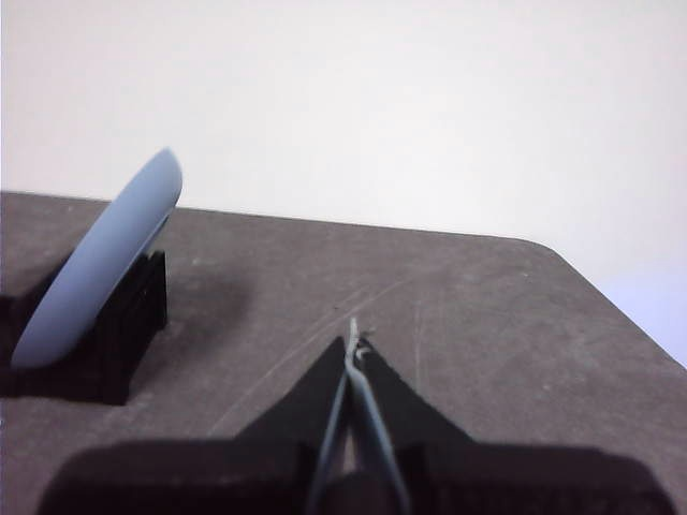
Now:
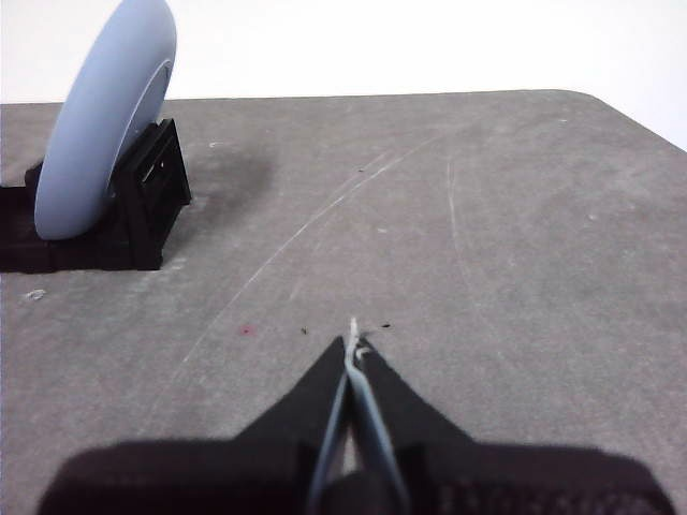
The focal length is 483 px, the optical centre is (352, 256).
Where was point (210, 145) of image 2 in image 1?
[193, 262]
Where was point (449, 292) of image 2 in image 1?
hidden
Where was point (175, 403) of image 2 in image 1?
out of view
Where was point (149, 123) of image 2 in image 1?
[141, 257]
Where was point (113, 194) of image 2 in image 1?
[94, 329]
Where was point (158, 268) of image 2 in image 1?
[123, 404]
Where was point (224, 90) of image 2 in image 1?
[215, 203]
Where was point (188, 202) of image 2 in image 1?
[163, 326]
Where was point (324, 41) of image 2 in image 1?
[315, 173]
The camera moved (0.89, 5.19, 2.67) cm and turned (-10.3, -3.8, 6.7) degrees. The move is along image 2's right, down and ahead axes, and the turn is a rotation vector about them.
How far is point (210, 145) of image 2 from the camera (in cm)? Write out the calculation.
In image 1: (193, 262)
Lens distortion: small
With the camera's turn undone = (193, 262) rotated by (10.3, 3.8, -6.7) degrees = (223, 192)
Parallax in y = 192 - 145 = 47 px
Pixels from centre = 192 - 256 = -64 px
Depth = (focal length · move down - pixels from centre · move ahead) / parallax = (483 · 5.19 - (-64) · 2.67) / 47 = (2506.77 - (-170.88)) / 47 = 2677.65 / 47 = 57.0 cm
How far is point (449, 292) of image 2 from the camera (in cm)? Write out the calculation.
In image 1: hidden, so can't triangulate
Estimated depth ≈ 33.9 cm
